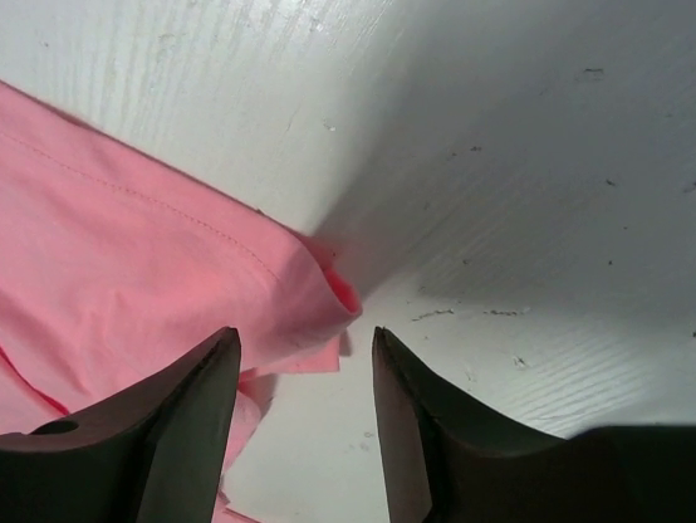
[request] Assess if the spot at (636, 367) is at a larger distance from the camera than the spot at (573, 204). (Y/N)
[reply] Y.
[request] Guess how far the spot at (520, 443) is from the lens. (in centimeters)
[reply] 6.7
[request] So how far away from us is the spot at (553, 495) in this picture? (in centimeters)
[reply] 4.1
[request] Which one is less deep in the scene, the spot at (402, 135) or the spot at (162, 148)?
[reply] spot at (402, 135)
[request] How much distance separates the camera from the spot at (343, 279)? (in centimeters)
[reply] 16.7
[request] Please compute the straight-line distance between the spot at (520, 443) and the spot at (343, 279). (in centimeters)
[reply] 10.4
